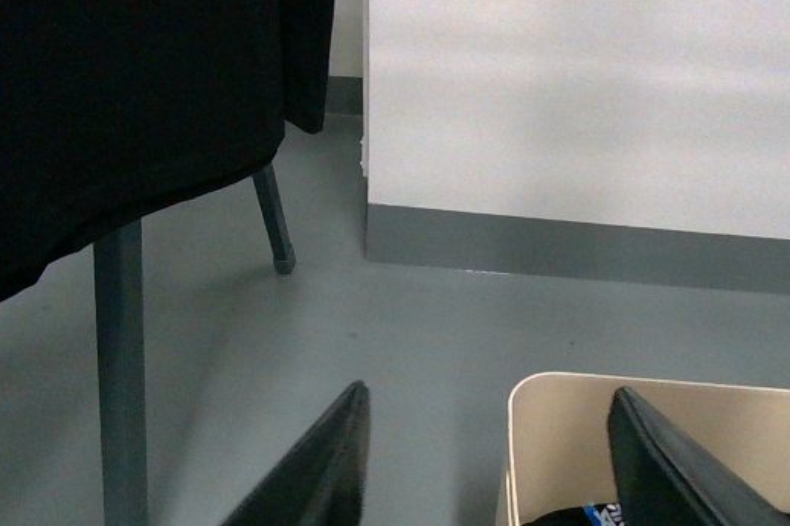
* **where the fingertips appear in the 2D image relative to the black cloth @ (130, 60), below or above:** below
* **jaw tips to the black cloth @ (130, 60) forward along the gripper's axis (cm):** 27.8
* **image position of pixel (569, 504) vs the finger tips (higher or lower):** lower
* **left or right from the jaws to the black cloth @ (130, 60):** left
